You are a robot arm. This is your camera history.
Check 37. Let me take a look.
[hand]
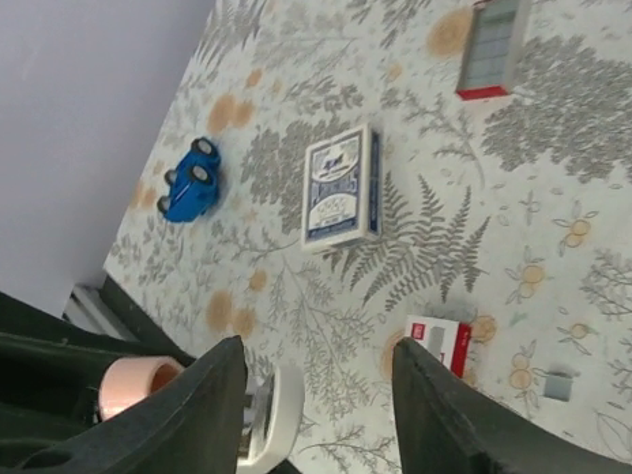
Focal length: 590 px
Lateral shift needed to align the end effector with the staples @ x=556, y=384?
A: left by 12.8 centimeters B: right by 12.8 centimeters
B: right by 12.8 centimeters
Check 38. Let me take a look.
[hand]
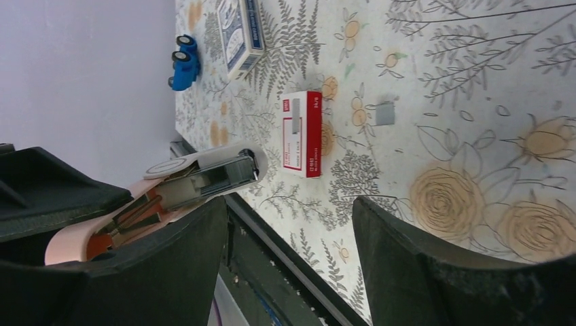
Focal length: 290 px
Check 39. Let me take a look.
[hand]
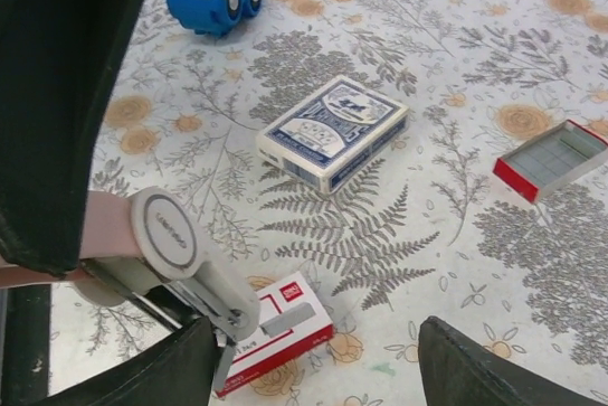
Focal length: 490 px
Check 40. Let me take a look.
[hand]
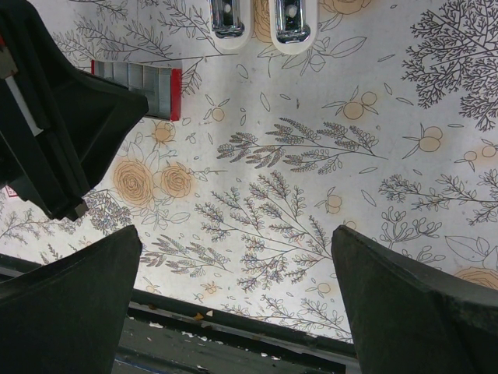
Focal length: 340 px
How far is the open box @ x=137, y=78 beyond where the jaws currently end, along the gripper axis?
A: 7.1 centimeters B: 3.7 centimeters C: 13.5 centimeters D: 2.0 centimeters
C: 13.5 centimeters
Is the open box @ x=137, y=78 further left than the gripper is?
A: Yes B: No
A: Yes
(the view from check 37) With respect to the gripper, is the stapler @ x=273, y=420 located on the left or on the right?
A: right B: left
B: left
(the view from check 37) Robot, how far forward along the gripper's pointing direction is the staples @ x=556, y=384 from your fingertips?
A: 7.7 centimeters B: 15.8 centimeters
A: 7.7 centimeters
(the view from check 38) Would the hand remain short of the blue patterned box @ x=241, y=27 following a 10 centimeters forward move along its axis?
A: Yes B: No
A: Yes
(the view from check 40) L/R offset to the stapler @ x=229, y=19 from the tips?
Left by 0.4 centimeters
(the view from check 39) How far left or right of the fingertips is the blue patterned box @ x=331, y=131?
Right by 1.0 centimeters
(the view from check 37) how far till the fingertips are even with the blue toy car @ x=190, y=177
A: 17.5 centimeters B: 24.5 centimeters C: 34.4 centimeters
C: 34.4 centimeters
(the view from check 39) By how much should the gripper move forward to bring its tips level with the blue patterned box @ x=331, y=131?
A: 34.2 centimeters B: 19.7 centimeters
B: 19.7 centimeters
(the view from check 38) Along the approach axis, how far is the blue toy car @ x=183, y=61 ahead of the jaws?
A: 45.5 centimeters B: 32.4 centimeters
B: 32.4 centimeters
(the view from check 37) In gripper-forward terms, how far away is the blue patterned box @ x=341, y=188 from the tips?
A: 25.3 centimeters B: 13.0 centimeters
A: 25.3 centimeters
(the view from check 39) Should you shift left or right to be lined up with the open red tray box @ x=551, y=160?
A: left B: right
B: right
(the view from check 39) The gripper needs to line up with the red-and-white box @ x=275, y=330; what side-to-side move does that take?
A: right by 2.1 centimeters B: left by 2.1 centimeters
B: left by 2.1 centimeters
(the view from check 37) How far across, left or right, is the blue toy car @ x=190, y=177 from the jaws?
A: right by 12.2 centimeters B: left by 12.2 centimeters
B: left by 12.2 centimeters
